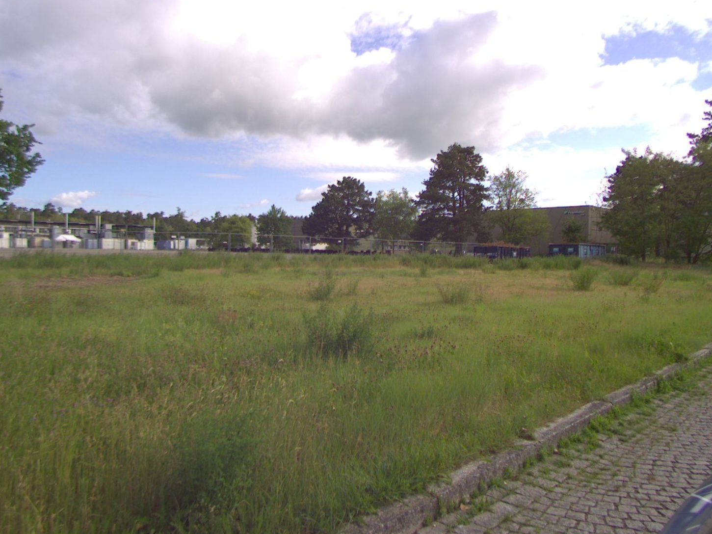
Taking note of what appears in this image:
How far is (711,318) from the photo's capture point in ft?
33.1

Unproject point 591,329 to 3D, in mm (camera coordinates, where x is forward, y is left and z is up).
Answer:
(8447, -3874, -982)

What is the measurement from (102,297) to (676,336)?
10768 millimetres

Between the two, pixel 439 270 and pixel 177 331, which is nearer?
pixel 177 331

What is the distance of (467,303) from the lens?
12.8m

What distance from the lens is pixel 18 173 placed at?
19.5m

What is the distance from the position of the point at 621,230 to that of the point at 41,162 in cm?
4400

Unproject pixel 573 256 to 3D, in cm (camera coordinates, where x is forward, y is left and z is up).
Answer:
(3672, -1568, 72)

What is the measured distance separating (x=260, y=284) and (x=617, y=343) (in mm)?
11345

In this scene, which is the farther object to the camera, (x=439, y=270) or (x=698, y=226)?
(x=698, y=226)

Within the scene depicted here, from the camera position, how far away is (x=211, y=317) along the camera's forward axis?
8.09 meters

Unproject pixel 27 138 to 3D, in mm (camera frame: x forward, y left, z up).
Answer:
(19838, 14211, 5358)

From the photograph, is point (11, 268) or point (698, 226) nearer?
point (11, 268)

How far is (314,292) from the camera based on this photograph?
42.0ft

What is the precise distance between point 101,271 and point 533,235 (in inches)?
2903

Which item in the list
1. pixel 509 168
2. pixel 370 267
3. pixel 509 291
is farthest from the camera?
pixel 509 168

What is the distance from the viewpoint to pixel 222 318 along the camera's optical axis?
7474 mm

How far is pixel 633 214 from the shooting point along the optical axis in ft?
150

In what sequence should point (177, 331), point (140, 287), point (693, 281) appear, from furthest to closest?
point (693, 281)
point (140, 287)
point (177, 331)

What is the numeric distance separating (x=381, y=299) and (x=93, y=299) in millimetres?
6880

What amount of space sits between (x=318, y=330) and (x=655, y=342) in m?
4.88

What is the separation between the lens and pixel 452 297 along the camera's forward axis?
42.3ft

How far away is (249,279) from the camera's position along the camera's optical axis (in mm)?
17644
